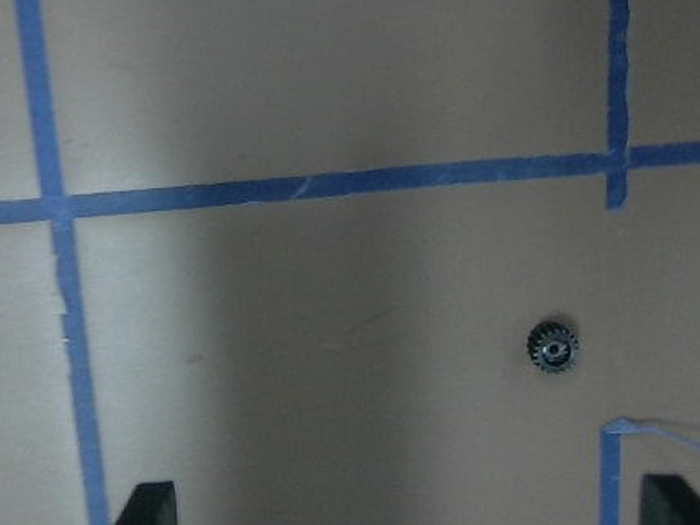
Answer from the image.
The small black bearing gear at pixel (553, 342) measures one inch across.
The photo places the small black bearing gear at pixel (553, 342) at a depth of fourteen inches.
